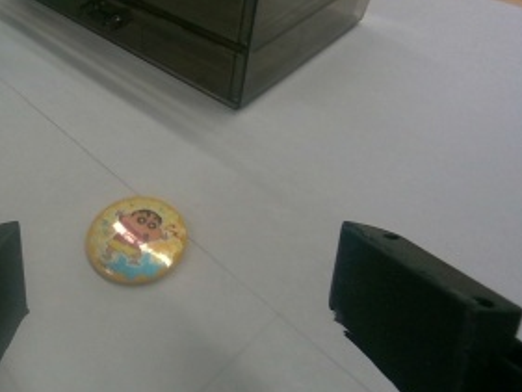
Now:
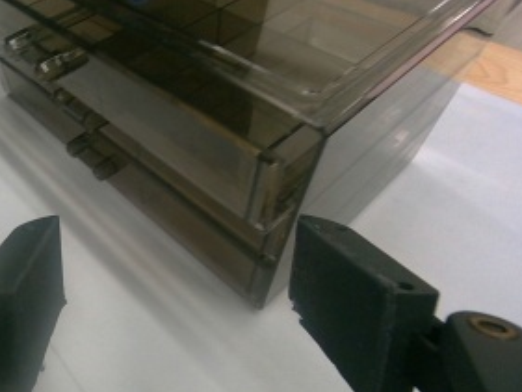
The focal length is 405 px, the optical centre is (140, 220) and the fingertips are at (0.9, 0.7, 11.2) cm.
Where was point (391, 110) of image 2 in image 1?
out of view
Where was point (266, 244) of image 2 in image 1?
[241, 32]
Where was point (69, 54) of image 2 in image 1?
out of view
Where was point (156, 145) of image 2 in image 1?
out of view
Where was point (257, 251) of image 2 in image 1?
[235, 41]
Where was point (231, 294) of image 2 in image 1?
[215, 105]
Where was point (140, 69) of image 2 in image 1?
out of view
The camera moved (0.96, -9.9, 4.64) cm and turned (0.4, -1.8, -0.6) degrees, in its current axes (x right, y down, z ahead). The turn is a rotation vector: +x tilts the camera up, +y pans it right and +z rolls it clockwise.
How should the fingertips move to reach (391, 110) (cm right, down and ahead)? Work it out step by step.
Same point in image 1: out of view, so can't triangulate
Depth by eye ≈ 12.6 cm
Right of the camera = (x - centre x) × depth / focal length = (391 - 140) × 12.6 / 405 = 7.8 cm
Down from the camera = (y - centre y) × depth / focal length = (110 - 220) × 12.6 / 405 = -3.4 cm
From the fingertips = (right, down, depth) - fingertips = (7.8, -3.4, 12.6) - (0.9, 0.7, 11.2) = (6.9, -4.1, 1.4) cm
Between the fingers? no
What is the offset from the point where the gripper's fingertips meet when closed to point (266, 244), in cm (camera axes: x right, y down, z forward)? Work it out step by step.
Same point in image 1: (241, 32)
Lens distortion: small
Without the rotation = (241, 32) rotated by (-0.4, 1.8, 0.6) degrees = (256, 35)
Parallax in y = 35 - 244 = -209 px
Pixels from centre = 35 - 220 = -185 px
Depth = (focal length × move down - pixels from centre × move ahead) / parallax = (405 × (-9.9) - (-185) × 4.64) / (-209) = (-4009.5 - (-858.4)) / (-209) = -3151.1 / (-209) = 15.1 cm
Right of the camera = (x - centre x) × depth / focal length = (266 - 140) × 15.1 / 405 = 4.7 cm
Down from the camera = (y - centre y) × depth / focal length = (244 - 220) × 15.1 / 405 = 0.9 cm
From the fingertips = (right, down, depth) - fingertips = (4.7, 0.9, 15.1) - (0.9, 0.7, 11.2) = (3.8, 0.2, 3.9) cm
Between the fingers? no
